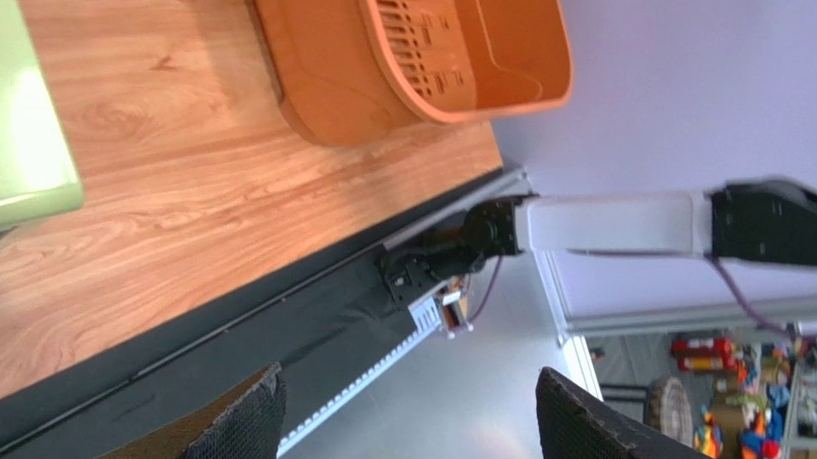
can u tell if the orange basket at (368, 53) is left or right of gripper Left
Distance from the jaw tips to the orange basket along the approach axis (cm)? Roughly is fine. 36 cm
